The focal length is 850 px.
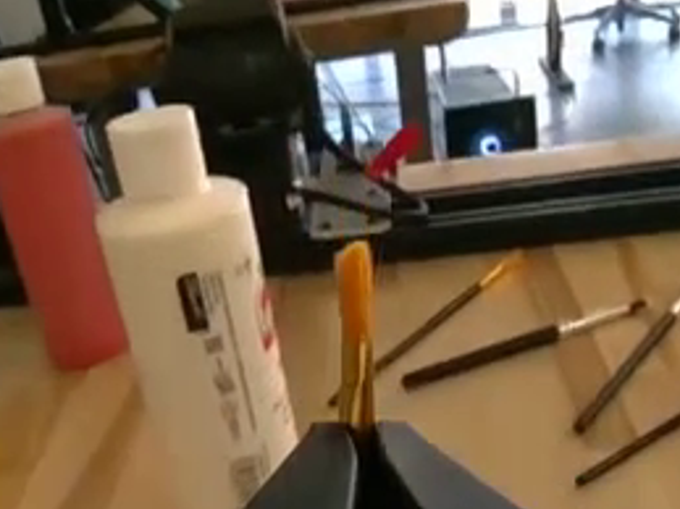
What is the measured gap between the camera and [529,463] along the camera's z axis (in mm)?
337

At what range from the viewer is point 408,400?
39.0 cm

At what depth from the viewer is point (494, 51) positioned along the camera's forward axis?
13.723 ft

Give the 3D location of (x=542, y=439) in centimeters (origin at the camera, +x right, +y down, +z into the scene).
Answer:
(8.3, 7.6, 35.0)

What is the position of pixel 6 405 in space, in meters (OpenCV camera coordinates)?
(-0.176, 0.079, 0.435)

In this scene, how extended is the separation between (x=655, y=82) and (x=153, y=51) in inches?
107.89

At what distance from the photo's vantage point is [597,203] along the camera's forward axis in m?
0.53

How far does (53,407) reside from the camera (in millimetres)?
425

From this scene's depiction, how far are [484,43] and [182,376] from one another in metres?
4.22

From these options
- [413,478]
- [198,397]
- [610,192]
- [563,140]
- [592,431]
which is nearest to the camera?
[413,478]

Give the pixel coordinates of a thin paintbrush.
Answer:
(355, 316)

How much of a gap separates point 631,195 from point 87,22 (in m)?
1.48

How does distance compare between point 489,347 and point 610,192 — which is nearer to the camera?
point 489,347

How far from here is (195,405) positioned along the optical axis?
10.82 inches

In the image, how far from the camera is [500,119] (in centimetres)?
218.2

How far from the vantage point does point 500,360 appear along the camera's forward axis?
0.41 m

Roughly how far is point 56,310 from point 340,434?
0.38 m

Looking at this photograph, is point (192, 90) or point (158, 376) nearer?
point (158, 376)
